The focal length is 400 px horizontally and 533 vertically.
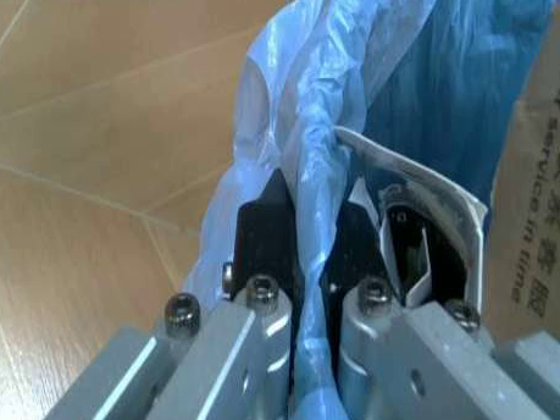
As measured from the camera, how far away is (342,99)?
0.377ft

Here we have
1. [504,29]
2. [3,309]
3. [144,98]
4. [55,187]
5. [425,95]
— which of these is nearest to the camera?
[504,29]

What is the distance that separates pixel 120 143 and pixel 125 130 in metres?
0.016

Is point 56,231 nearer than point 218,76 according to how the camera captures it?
Yes

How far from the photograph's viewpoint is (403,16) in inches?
5.80

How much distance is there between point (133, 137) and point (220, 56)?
0.156m

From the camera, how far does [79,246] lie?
0.365m

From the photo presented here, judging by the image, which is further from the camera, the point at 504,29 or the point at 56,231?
the point at 56,231

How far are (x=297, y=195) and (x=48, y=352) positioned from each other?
309 millimetres

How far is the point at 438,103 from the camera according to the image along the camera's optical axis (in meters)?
0.185

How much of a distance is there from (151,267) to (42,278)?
95 millimetres

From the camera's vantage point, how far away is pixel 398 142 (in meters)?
0.202

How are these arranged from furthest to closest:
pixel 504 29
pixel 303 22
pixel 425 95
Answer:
pixel 425 95
pixel 504 29
pixel 303 22

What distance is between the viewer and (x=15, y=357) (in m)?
0.313

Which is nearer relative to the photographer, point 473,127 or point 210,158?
point 473,127

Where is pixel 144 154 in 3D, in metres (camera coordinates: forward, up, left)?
(0.427, 0.046, 0.150)

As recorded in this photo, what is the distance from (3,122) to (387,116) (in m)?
0.387

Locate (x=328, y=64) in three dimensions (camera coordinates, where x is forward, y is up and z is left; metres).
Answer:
(0.114, 0.032, -0.014)

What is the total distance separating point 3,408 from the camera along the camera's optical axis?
0.978 ft

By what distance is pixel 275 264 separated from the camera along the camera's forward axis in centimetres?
9.8

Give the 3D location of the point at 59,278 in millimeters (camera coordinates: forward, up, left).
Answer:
(347, -47, 199)

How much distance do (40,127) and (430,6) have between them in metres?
0.394

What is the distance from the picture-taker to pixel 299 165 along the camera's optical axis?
106 millimetres
